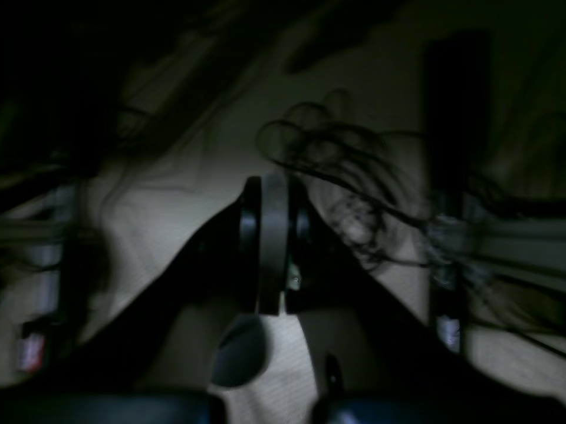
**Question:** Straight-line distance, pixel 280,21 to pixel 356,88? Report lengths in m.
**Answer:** 0.083 metres

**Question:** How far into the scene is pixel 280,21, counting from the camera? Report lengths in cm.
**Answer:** 26.0 centimetres

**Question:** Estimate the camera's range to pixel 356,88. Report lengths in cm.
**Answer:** 25.2 centimetres

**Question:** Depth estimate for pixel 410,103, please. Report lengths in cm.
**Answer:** 24.5 centimetres

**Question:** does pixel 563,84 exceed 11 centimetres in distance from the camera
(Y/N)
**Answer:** Y

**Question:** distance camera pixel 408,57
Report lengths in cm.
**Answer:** 24.6 centimetres

